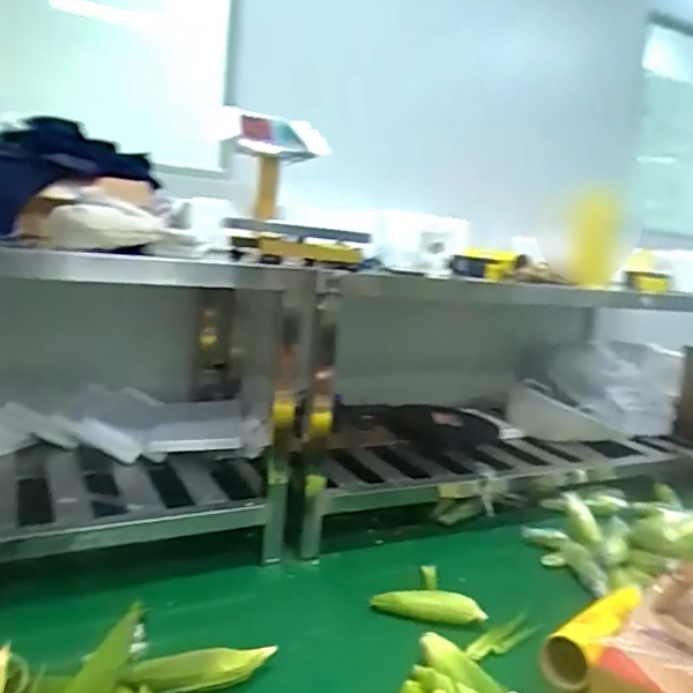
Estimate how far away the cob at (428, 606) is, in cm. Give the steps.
Edge pixels: (369, 602), (487, 615)
Physical size ≈ 27.5 cm
Apparent size = √((487 - 369)² + (615 - 602)²) = 119 px
Focal length ≈ 640 px
Distance from the camera = focal length · physical size / apparent size = 640 · 27.5 / 119 = 147.9 cm
